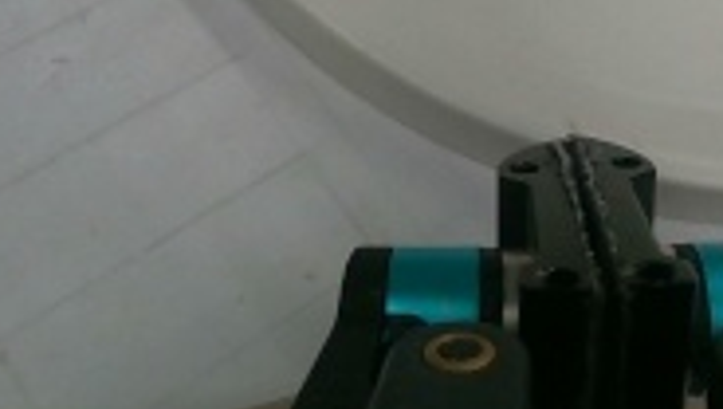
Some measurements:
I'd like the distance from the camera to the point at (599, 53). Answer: Approximately 118 millimetres.
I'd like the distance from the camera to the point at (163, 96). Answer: Approximately 130 millimetres.
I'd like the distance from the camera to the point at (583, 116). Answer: Approximately 114 millimetres.
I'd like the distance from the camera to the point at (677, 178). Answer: Approximately 111 millimetres.
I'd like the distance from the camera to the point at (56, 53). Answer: Approximately 133 millimetres.
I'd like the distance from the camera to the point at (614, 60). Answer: Approximately 117 millimetres.
